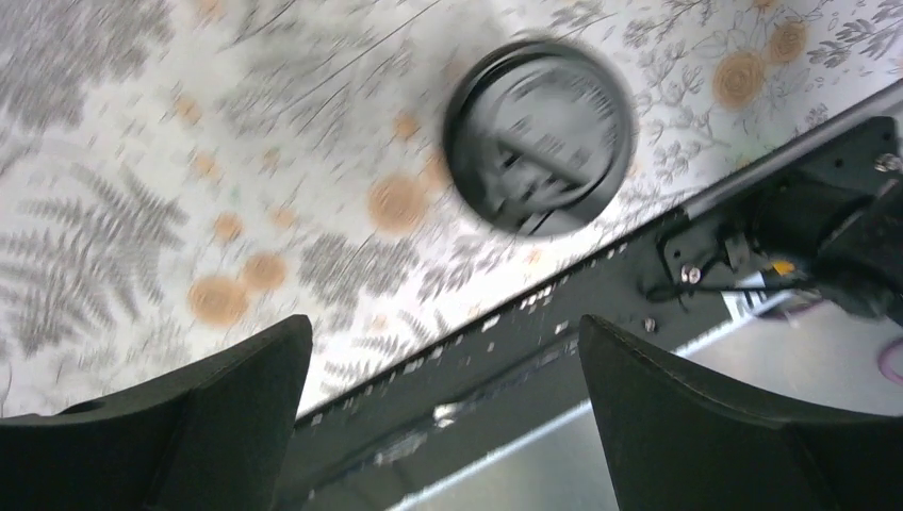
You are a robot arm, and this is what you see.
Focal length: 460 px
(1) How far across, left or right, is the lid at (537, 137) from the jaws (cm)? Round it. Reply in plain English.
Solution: 4 centimetres right or so.
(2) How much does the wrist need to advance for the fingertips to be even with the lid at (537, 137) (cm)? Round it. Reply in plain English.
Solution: 8 centimetres forward.
